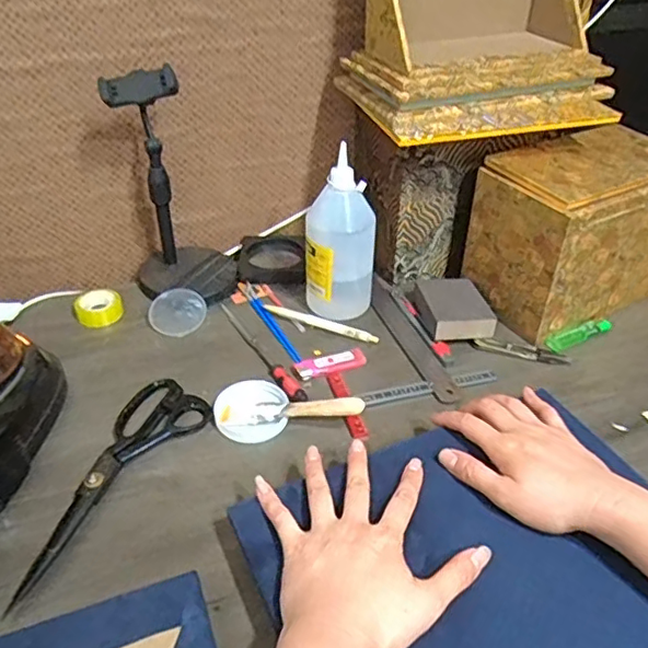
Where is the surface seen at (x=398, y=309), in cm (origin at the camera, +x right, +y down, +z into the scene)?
(8.9, -1.8, 73.2)

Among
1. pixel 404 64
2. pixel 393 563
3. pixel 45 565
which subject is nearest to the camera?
pixel 393 563

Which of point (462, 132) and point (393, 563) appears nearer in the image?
point (393, 563)

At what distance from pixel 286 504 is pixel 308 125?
1.638ft

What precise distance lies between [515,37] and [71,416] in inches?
25.66

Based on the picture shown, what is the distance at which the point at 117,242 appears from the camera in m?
0.790

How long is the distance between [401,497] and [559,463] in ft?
0.401

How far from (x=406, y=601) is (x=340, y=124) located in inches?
23.37

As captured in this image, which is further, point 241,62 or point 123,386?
point 241,62

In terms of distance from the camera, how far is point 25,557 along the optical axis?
476 mm

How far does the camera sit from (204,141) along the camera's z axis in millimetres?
753

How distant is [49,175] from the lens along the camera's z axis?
0.719 m

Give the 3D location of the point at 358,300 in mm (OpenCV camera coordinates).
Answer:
(41, -28, 733)

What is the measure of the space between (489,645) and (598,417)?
0.954ft

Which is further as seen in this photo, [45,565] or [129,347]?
[129,347]

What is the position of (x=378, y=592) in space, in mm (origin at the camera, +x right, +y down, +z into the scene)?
(34, 168, 386)

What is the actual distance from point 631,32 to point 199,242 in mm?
803

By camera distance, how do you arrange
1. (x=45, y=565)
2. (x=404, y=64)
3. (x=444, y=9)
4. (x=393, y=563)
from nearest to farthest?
(x=393, y=563)
(x=45, y=565)
(x=404, y=64)
(x=444, y=9)

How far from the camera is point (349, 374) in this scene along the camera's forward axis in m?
0.648

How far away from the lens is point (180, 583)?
16.75 inches

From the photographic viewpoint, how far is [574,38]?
0.678 m

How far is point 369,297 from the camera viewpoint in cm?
73.4

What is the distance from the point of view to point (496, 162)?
65.9cm
